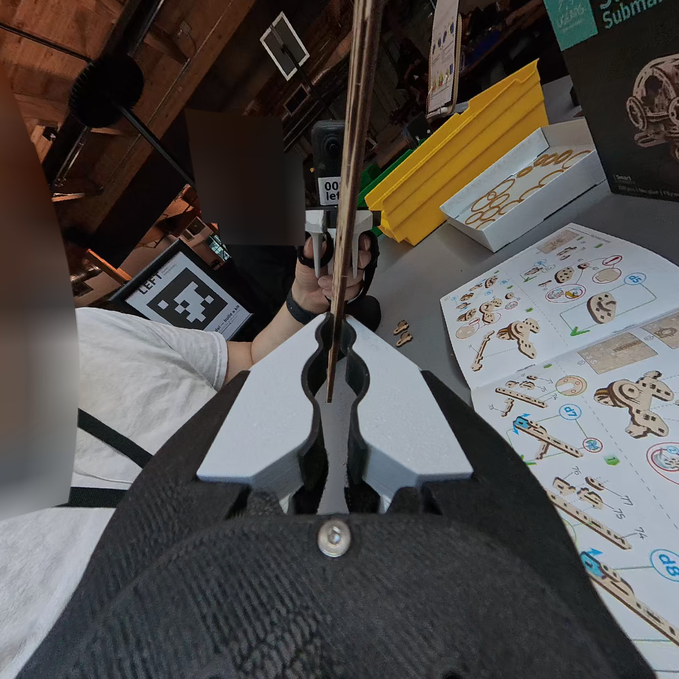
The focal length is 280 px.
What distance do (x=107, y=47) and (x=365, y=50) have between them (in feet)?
14.688

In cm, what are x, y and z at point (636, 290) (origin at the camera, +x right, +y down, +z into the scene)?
(19.1, -3.2, 18.3)

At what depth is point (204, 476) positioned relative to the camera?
64mm

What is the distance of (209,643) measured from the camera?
0.039 metres

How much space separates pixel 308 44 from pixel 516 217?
22.000 ft

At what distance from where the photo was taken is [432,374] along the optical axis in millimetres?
93

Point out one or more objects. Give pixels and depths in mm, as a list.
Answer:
- open instruction booklet (569, 349): 194 mm
- black kit box (643, 110): 194 mm

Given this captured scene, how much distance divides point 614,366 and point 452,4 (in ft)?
4.117

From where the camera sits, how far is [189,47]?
384.4 cm

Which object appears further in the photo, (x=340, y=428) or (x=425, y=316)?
(x=425, y=316)

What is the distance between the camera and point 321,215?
0.216 m

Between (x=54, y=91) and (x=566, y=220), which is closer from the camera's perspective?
(x=566, y=220)

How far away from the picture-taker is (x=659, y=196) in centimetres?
22.7

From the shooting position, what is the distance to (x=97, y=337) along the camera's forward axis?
1.150ft

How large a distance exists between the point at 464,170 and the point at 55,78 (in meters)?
4.777

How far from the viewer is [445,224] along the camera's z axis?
49.8cm

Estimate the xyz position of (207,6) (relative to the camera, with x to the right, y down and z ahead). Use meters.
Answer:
(-1.687, -4.259, 3.648)

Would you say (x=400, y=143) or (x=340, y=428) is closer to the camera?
(x=340, y=428)
